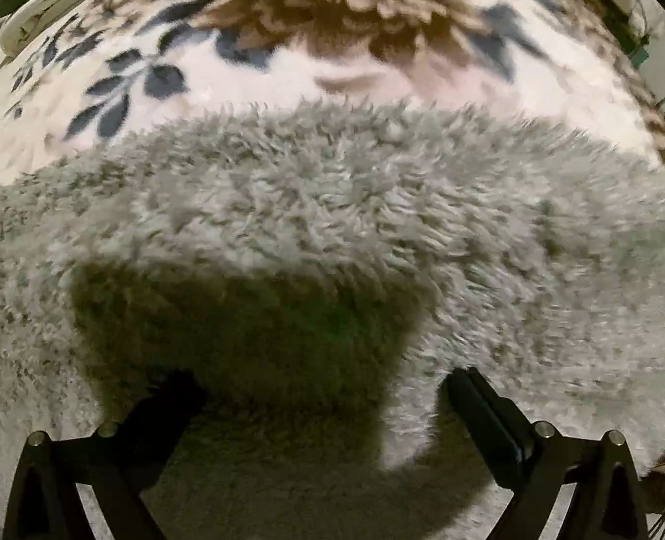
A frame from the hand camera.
**Question:** Estimate the real-world distance between pixel (500, 83) and pixel (525, 385). In centimetres, please.
**Answer:** 11.5cm

**Question:** Estimate the real-world distance between pixel (346, 329) and pixel (171, 53). In centimetres, please.
**Answer:** 12.4cm

**Question:** Estimate the real-world distance between pixel (281, 74) and pixel (325, 83). In centimetres, please.
**Answer:** 1.6cm

**Question:** depth from camera for pixel (500, 83)
In centimetres, please.
**Answer:** 8.6cm

**Question:** What is the distance between the camera and pixel (281, 74)? In centimetres, please.
**Answer:** 8.4cm

